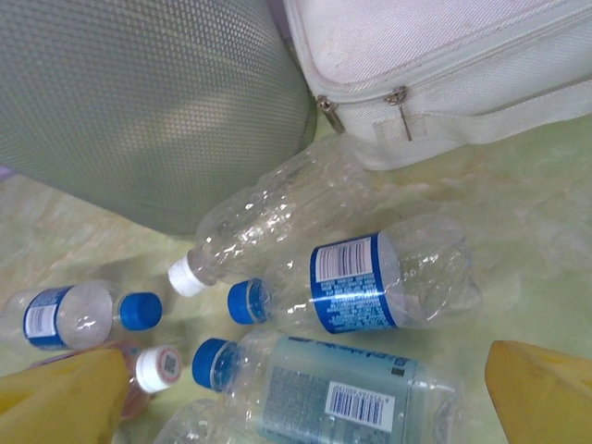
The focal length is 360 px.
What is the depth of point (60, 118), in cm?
18.0
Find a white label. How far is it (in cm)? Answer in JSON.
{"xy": [366, 407], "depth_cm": 16.7}
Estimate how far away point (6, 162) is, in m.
0.207
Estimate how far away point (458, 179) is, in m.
0.253
